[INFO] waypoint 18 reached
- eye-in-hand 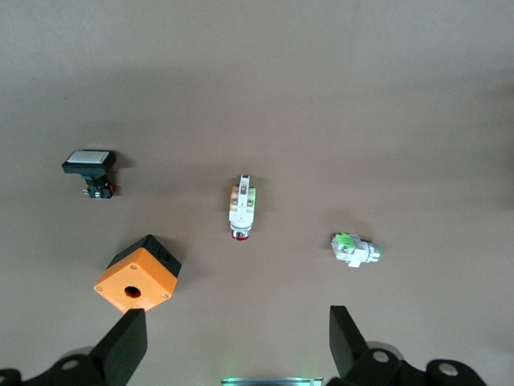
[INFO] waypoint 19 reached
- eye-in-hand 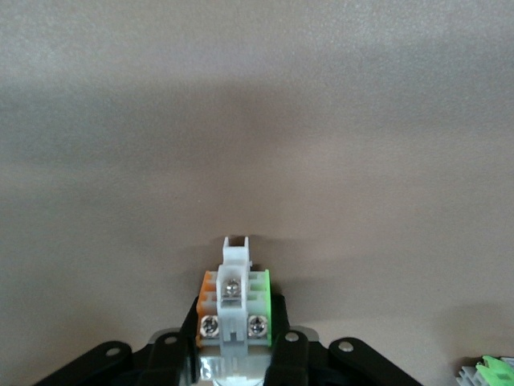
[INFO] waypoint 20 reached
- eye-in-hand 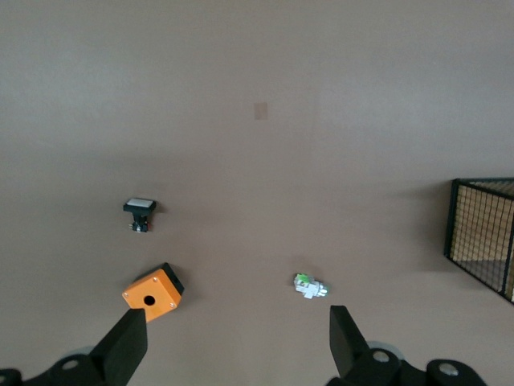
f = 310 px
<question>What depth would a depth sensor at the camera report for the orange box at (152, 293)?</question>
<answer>56.7cm</answer>
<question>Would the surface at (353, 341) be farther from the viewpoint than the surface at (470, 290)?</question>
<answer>no</answer>
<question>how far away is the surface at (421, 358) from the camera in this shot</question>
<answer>66.9cm</answer>
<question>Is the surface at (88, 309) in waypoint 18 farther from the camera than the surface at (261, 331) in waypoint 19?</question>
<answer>yes</answer>
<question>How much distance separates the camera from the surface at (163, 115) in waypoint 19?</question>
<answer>12.1cm</answer>
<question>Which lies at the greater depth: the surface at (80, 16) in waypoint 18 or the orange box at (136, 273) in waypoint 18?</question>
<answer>the orange box at (136, 273) in waypoint 18</answer>
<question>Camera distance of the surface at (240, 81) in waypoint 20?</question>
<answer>54.2cm</answer>
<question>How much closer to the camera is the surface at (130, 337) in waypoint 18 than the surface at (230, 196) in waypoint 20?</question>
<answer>45.9cm</answer>
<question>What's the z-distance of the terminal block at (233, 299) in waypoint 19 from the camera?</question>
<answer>11.7cm</answer>
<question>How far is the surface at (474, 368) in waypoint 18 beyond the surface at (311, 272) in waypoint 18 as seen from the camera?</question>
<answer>10.9cm</answer>
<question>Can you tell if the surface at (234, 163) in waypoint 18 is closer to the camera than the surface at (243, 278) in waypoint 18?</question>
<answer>yes</answer>
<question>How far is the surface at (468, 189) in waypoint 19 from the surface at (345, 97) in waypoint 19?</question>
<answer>7.0cm</answer>
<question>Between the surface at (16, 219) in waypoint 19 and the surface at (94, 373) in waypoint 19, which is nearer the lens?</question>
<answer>the surface at (94, 373) in waypoint 19</answer>
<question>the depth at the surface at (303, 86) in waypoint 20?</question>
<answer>54.4cm</answer>
